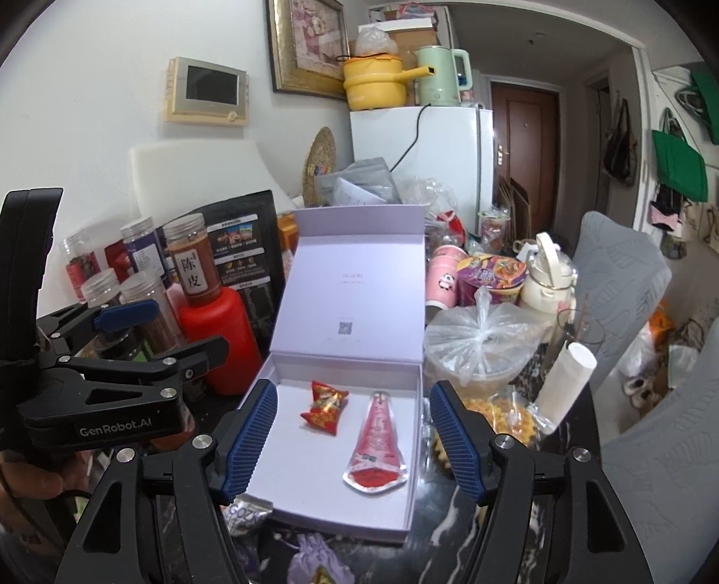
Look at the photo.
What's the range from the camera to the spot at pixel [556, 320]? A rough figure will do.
Estimated at 33 centimeters.
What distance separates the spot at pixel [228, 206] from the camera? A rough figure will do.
Close to 40 centimeters.
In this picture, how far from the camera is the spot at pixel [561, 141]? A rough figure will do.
Looks like 243 centimeters.
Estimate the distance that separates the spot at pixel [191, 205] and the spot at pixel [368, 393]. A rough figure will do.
Roughly 48 centimeters in a straight line.
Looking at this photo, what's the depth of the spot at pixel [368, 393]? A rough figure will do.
I'd say 39 centimeters.
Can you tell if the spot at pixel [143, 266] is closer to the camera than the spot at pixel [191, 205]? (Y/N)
Y
